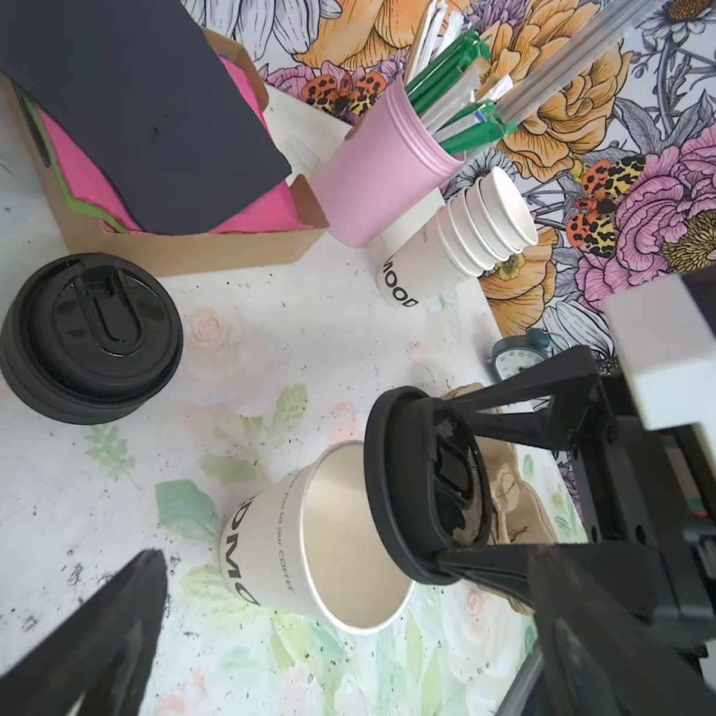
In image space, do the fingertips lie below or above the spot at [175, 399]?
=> below
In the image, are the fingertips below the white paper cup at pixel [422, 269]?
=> yes
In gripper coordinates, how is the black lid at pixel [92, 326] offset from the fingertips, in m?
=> 0.136 to the left; 0.002 up; 0.131 forward
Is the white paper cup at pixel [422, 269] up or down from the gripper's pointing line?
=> down
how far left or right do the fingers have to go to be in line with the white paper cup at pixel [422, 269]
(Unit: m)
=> 0.081 to the right
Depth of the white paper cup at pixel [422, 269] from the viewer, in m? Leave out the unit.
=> 0.466
